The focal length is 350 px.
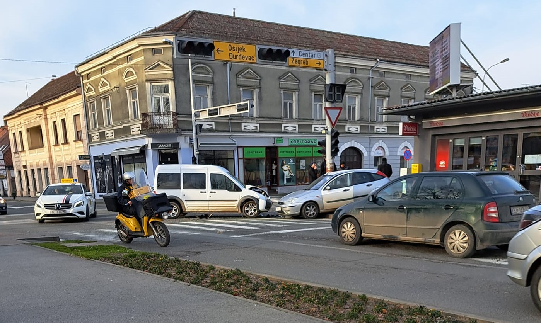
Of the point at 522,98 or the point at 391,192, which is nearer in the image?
the point at 391,192

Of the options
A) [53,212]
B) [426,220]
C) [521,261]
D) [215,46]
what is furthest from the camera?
[53,212]

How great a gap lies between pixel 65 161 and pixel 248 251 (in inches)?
1184

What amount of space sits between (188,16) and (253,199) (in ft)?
53.6

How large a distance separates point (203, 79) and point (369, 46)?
1590cm

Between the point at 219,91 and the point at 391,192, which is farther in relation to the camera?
the point at 219,91

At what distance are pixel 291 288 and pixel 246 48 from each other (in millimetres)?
9101

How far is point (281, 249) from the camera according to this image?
761cm

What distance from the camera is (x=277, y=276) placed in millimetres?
5449

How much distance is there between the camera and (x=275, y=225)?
451 inches

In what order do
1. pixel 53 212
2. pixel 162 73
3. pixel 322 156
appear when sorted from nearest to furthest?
pixel 53 212
pixel 162 73
pixel 322 156

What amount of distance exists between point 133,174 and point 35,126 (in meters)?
34.8

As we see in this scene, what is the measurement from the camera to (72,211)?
13.7 metres

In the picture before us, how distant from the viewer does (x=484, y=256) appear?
21.1 ft

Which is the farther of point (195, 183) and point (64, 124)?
point (64, 124)

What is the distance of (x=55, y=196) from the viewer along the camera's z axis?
1397cm

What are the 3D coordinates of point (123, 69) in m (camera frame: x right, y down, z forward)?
(-9.66, -6.05, 23.28)

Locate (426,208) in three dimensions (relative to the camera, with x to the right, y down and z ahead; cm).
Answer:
(295, 90, 668)

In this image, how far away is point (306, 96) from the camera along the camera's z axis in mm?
26156

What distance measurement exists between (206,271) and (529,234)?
4427 mm

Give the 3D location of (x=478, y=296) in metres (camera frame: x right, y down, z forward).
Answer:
(2.62, 1.70, 4.45)

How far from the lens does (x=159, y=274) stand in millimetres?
5664

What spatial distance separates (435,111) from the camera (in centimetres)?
1414
